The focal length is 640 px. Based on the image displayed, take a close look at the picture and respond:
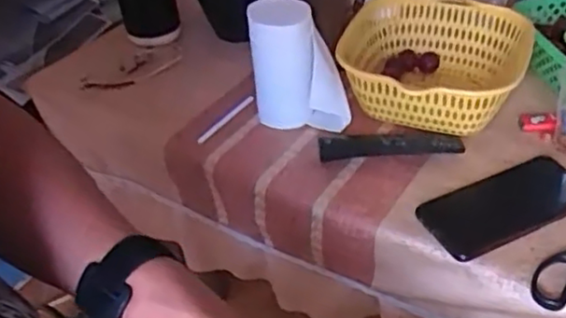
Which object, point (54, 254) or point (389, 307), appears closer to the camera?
point (54, 254)

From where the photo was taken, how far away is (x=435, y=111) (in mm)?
640

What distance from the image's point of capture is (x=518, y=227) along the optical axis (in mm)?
565

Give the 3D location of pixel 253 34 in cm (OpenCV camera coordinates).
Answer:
(-2.9, -12.5, 64.8)

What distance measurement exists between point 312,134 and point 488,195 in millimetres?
200

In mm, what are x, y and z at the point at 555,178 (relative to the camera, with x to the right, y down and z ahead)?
(267, 19, 608)

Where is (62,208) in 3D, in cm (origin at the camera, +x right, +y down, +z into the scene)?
(-13.2, 3.0, 39.3)

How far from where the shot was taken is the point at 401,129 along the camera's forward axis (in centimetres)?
68.4

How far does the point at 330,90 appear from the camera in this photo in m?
0.66

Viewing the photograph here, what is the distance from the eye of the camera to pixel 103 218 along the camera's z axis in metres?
0.39

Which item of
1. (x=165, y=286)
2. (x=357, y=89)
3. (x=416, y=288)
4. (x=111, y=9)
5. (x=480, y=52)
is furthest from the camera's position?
(x=111, y=9)

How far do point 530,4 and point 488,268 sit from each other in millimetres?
398

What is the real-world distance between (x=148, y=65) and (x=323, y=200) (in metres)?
0.33

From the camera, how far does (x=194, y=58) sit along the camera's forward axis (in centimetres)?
82.5

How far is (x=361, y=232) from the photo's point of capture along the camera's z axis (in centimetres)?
59.3

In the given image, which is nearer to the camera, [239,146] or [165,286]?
[165,286]

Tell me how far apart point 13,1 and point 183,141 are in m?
0.49

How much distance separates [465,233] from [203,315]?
0.30m

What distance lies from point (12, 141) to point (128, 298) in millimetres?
137

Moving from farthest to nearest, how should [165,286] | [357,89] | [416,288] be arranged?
[357,89] → [416,288] → [165,286]

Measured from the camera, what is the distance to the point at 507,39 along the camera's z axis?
72.7 centimetres

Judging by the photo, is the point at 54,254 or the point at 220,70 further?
the point at 220,70

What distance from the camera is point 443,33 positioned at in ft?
2.51
